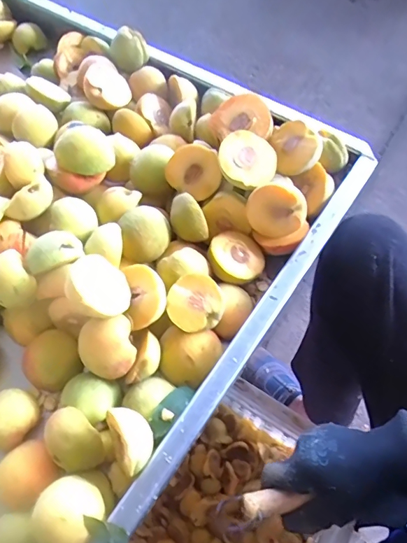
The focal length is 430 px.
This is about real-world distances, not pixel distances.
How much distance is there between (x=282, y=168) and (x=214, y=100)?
0.560 feet

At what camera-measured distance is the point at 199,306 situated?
0.42m

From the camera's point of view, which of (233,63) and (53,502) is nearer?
(53,502)

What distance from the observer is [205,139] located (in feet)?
1.83

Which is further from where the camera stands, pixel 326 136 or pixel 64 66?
pixel 64 66

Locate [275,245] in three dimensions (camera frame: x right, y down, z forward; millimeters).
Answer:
(83, -29, 489)

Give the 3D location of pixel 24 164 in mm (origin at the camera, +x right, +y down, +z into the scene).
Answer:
(-200, -119, 475)

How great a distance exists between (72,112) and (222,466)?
0.54 m

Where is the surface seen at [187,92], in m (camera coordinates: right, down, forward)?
(-0.023, -0.250, 0.598)

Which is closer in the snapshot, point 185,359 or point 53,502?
point 53,502

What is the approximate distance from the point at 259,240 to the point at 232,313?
9.5cm

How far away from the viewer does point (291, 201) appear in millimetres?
459

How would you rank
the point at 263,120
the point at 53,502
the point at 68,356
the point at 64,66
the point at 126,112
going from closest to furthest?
the point at 53,502
the point at 68,356
the point at 263,120
the point at 126,112
the point at 64,66

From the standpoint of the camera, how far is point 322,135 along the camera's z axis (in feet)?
1.75

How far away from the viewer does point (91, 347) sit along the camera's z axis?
0.40m

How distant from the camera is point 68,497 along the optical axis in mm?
346

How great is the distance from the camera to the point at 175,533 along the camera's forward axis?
1.897 ft

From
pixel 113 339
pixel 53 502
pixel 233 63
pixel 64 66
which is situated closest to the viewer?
pixel 53 502

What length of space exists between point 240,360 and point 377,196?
831 mm

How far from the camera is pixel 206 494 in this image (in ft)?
1.98

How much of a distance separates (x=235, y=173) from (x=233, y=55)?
117.2 centimetres

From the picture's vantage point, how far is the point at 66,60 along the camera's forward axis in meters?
0.64

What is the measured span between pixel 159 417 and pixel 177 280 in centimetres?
13.1
